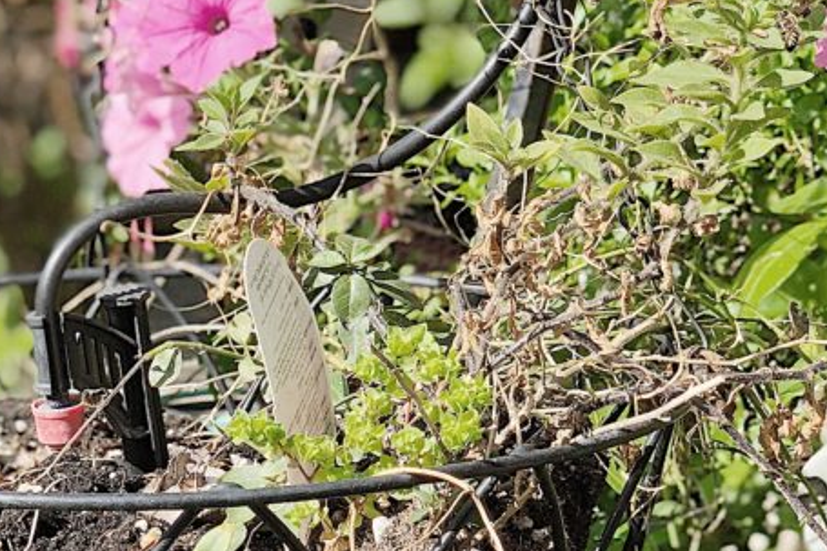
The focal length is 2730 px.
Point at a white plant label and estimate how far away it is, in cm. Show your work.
Location: (289, 344)
Edges: (259, 237), (313, 435)
Size in pixels = sqrt((313 - 259)**2 + (435 - 237)**2) = 205 px
Physical size ~ 5.7 cm
Distance = focal length * physical size / size in pixels = 2730 * 5.7 / 205 = 75.9 cm
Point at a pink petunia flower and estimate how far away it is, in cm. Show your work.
Location: (197, 20)
Edges: (115, 42), (269, 0)
Size in pixels = sqrt((269 - 115)**2 + (42 - 0)**2) = 160 px
Physical size ~ 5.1 cm
Distance = focal length * physical size / size in pixels = 2730 * 5.1 / 160 = 87.0 cm
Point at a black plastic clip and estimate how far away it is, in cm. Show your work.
Location: (106, 368)
Edges: (73, 311), (162, 466)
Size in pixels = sqrt((162 - 73)**2 + (466 - 311)**2) = 179 px
Physical size ~ 5.4 cm
Distance = focal length * physical size / size in pixels = 2730 * 5.4 / 179 = 82.4 cm
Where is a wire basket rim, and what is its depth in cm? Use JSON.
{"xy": [80, 500], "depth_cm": 70.5}
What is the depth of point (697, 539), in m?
0.993
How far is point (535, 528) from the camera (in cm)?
78.5
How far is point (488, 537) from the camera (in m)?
0.767
